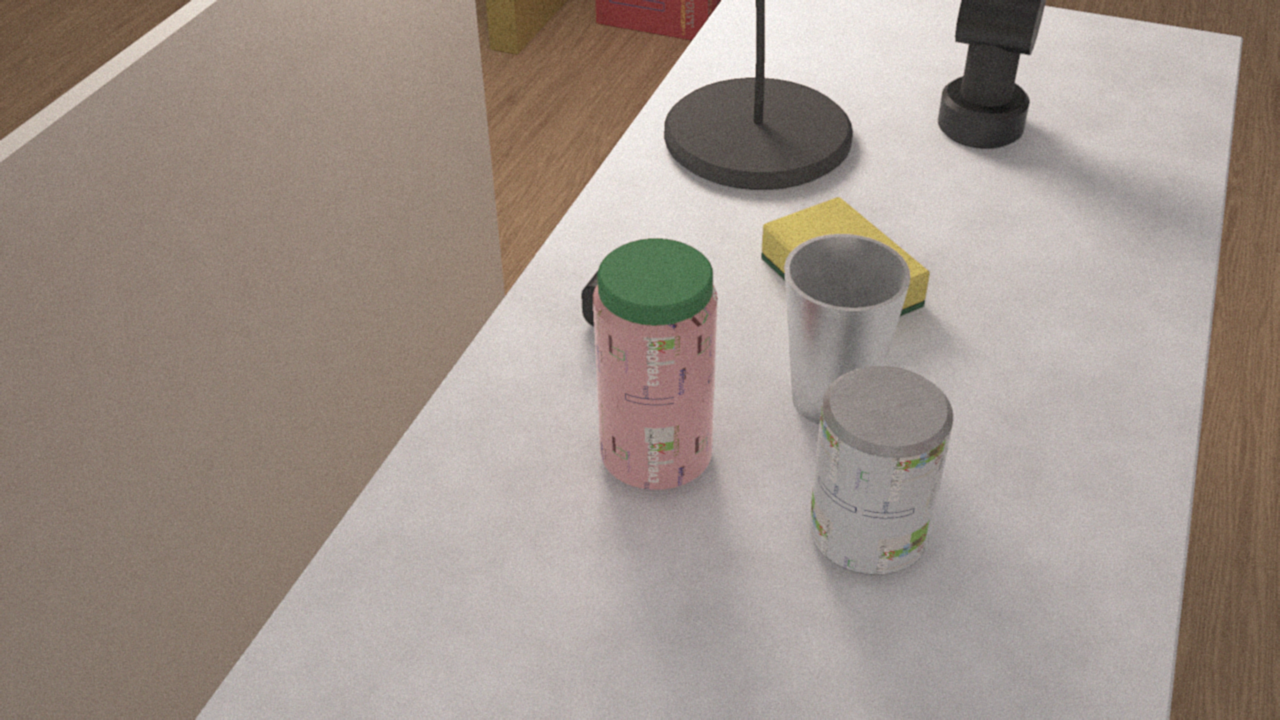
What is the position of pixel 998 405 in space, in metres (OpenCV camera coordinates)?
(0.246, 0.031, 0.908)

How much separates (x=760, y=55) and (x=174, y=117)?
19.75 inches

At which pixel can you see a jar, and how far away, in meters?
[655,362], 0.773 meters

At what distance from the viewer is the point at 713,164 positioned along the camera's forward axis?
110.1 cm

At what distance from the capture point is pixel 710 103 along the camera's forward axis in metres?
1.17

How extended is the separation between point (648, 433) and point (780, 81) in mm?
503

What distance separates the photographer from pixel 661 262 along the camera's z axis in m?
0.78

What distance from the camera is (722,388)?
3.032 feet

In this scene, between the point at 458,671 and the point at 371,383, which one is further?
the point at 371,383

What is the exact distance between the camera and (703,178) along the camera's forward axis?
1.12 metres

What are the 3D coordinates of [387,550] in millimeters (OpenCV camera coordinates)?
(-156, 118, 819)

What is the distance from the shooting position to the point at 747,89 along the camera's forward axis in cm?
119.0

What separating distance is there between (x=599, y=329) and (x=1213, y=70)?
2.514 ft

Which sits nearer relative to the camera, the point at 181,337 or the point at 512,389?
the point at 512,389

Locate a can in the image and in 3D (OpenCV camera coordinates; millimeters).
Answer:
(878,468), at (132, 60, 735)

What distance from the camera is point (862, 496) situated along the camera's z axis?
0.75 meters

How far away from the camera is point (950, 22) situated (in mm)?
1316

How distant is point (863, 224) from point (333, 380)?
725 millimetres
